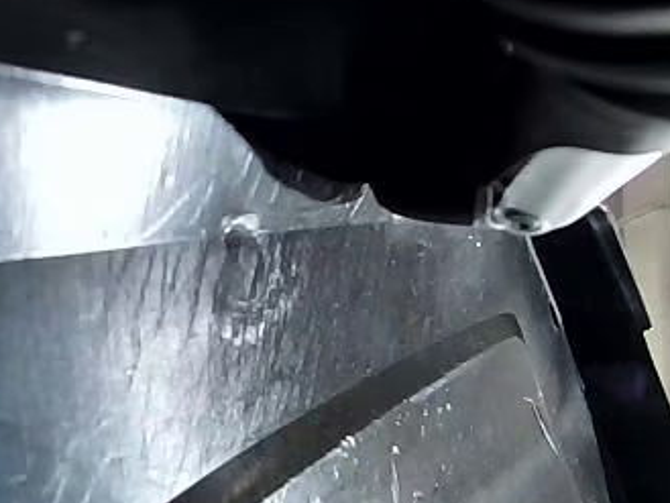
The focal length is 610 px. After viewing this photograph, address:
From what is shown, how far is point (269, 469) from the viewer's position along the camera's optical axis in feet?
0.35

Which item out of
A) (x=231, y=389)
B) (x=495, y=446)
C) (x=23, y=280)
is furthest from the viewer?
(x=495, y=446)

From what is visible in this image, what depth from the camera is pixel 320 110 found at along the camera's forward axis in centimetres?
11.1

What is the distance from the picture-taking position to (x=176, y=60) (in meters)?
0.09

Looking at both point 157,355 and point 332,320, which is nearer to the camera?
point 157,355

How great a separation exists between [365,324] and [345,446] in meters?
0.03

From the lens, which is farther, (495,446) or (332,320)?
(495,446)

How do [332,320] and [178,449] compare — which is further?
[332,320]

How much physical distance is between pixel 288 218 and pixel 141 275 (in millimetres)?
35

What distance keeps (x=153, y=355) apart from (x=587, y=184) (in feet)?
0.27

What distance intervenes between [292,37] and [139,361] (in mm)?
54

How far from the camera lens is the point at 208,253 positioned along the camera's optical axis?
0.314ft

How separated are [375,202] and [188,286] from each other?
0.06 meters

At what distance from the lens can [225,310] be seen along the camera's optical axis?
3.82 inches

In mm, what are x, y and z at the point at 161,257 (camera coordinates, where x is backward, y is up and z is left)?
(-88, -1, 26)

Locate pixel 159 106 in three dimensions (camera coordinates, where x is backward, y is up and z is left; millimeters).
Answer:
(-93, 22, 27)

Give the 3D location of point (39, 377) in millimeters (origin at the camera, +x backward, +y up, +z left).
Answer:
(-70, -15, 36)

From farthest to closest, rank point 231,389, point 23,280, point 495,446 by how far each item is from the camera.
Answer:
1. point 495,446
2. point 231,389
3. point 23,280

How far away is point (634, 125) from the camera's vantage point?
10.6 cm

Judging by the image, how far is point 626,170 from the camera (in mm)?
117

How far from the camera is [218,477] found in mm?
96

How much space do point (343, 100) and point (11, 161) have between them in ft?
0.19

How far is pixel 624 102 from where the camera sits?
0.10 m
